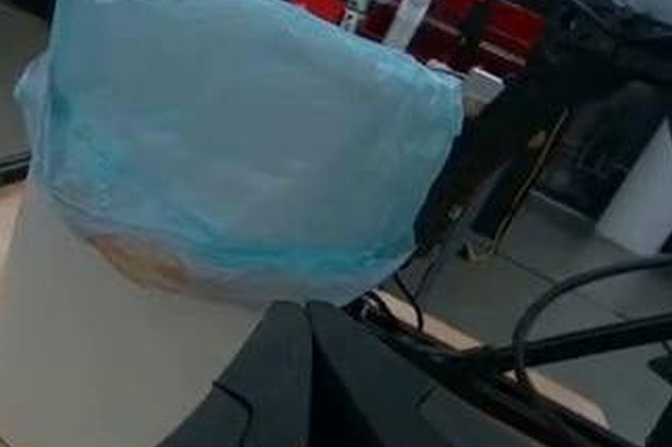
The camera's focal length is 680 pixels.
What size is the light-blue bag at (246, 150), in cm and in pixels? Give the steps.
True size ≈ 18.6 cm
Opposite edges: (38, 60), (412, 223)
Size in the image = √((412 - 38)² + (223 - 60)²) = 408 px
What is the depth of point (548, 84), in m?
0.538
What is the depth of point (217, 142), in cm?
28.0
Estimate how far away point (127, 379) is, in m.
0.336
